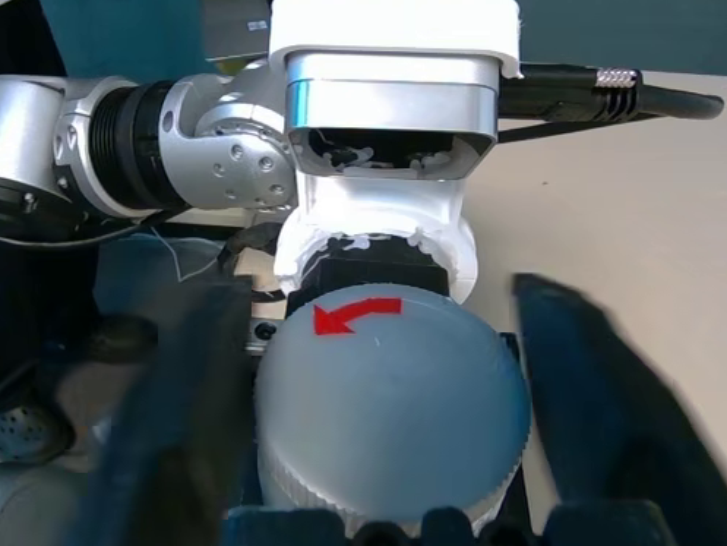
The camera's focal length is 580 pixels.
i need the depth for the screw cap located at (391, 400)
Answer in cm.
10.1
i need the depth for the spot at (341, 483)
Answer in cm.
9.3
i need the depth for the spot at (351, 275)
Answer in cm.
18.9
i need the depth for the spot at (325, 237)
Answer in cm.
20.6
